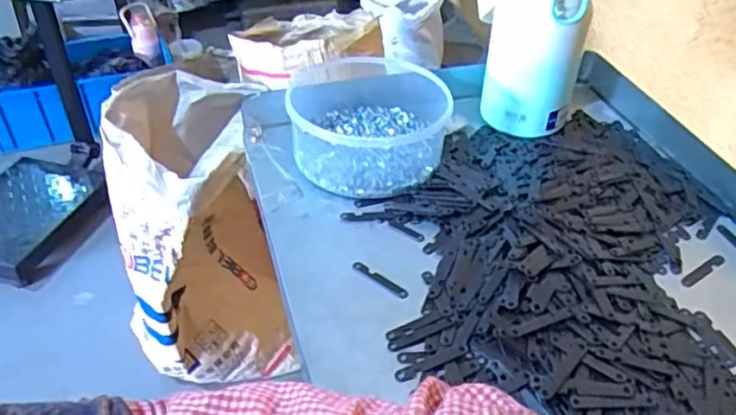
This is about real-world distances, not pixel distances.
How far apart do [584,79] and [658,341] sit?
15.38 inches

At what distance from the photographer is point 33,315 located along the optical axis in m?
1.588

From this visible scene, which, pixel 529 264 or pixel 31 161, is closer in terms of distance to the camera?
pixel 529 264

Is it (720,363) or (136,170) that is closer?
(720,363)

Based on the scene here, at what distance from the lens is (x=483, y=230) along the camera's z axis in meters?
0.525

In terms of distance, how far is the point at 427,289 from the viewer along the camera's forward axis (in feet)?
1.591

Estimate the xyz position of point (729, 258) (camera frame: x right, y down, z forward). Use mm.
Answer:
(295, 41, 514)

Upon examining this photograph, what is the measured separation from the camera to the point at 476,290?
0.471 metres

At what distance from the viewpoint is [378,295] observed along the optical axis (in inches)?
18.99

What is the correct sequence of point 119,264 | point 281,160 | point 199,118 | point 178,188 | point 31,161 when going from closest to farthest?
point 281,160
point 178,188
point 199,118
point 119,264
point 31,161

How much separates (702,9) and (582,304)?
54.41 inches

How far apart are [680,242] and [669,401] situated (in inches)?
6.89

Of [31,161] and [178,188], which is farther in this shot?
[31,161]

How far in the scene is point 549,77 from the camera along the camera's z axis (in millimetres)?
600

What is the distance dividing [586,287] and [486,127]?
9.74 inches

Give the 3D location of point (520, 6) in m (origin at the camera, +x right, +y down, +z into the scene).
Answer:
(0.140, -0.185, 0.578)

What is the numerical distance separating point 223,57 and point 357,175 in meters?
1.213

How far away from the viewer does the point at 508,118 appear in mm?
635

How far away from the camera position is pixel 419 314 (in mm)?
462

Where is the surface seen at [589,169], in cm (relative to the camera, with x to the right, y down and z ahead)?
(20.9, -3.5, 59.5)

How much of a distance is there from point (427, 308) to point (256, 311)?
0.941 m

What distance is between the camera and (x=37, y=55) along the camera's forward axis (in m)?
1.849

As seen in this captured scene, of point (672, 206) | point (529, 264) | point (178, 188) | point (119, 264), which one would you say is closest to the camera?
point (529, 264)
